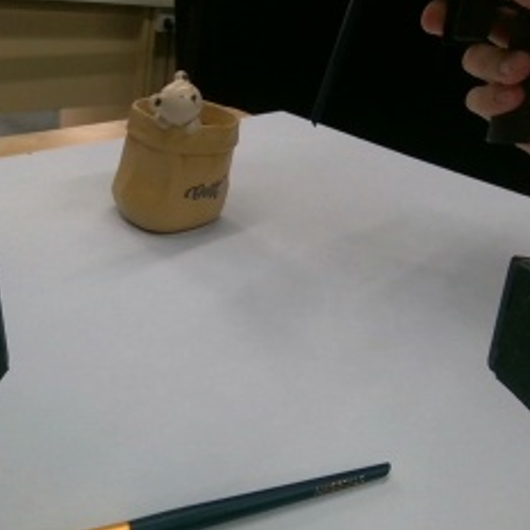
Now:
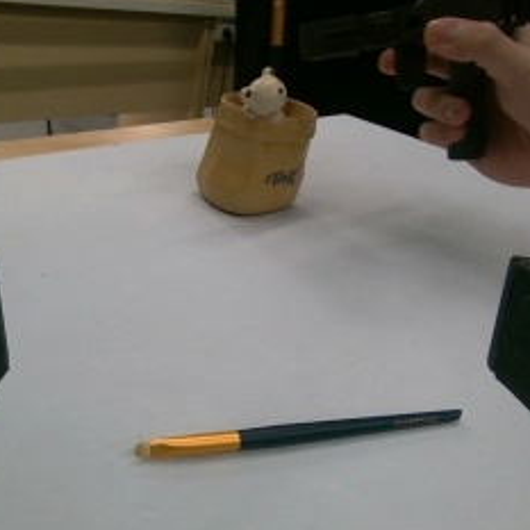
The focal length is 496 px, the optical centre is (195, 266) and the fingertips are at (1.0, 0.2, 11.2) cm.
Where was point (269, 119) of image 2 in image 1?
[184, 128]
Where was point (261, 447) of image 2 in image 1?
out of view
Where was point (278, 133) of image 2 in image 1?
[195, 143]
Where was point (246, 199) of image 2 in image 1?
[165, 215]
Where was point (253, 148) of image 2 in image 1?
[169, 161]
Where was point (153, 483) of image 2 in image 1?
out of view
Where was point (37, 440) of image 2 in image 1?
out of view
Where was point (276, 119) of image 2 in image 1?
[192, 128]
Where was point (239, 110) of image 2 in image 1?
[151, 119]
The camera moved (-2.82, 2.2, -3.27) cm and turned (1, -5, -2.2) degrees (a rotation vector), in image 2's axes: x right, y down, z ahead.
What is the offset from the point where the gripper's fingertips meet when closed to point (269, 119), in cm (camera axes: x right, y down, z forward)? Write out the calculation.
In image 1: (184, 128)
Lens distortion: small
With the camera's turn undone = (184, 128) rotated by (-1, 5, 2.2) degrees = (232, 137)
Parallax in x = 232 - 269 = -37 px
Pixels from centre = 232 - 195 = 37 px
Depth = (focal length * move right - pixels from centre * move ahead) / parallax = (496 * (-2.82) - 37 * (-3.27)) / (-37) = (-1398.72 - (-120.99)) / (-37) = -1277.73 / (-37) = 34.5 cm
Right of the camera = (x - centre x) * depth / focal length = (269 - 195) * 34.5 / 496 = 5.1 cm
Down from the camera = (y - centre y) * depth / focal length = (119 - 266) * 34.5 / 496 = -10.2 cm
From the fingertips = (right, down, depth) - fingertips = (5.1, -10.2, 34.5) - (1.0, 0.2, 11.2) = (4.1, -10.4, 23.3) cm
Between the fingers? no
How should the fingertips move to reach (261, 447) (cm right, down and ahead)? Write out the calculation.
In image 1: out of view, so can't triangulate
Depth: about 19.7 cm
Right of the camera = (x - centre x) * depth / focal length = (261 - 195) * 19.7 / 496 = 2.6 cm
Down from the camera = (y - centre y) * depth / focal length = (447 - 266) * 19.7 / 496 = 7.2 cm
From the fingertips = (right, down, depth) - fingertips = (2.6, 7.2, 19.7) - (1.0, 0.2, 11.2) = (1.6, 7.0, 8.5) cm
Between the fingers? no
